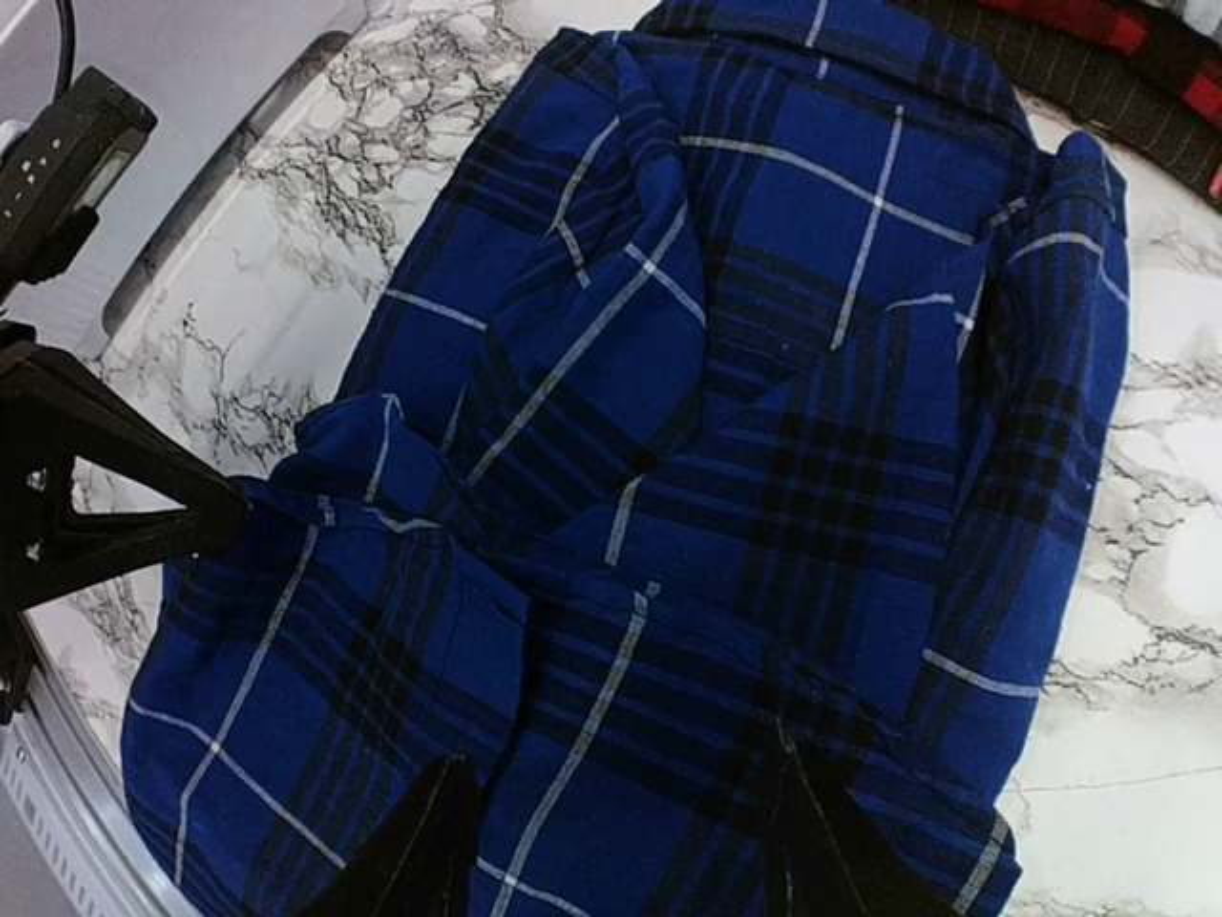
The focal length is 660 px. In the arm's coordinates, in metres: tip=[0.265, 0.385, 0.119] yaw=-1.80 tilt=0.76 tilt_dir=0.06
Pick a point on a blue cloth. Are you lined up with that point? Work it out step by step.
Blue cloth: at (707, 447)
Where the gripper would land if lowered straight down: (669, 726)
Gap right in the picture ~ 0.011 m
Gap up in the picture ~ 0.075 m
Picture right, in the arm's axes = (cos(yaw), sin(yaw)) = (cos(-1.80), sin(-1.80)) = (-0.227, -0.974)
Picture up, in the arm's axes = (-sin(yaw), cos(yaw)) = (0.974, -0.227)
Move = gap right * picture right + gap up * picture up = 0.011 * (-0.227, -0.974) + 0.075 * (0.974, -0.227) = (0.071, -0.028) m
Goal = tip + move = (0.265, 0.385) + (0.071, -0.028) = (0.336, 0.357) m
Length of the move = sqrt(0.071**2 + (-0.028)**2) = 0.076 m
Lined up (within 0.02 m)? 0.076 >= 0.02, so no
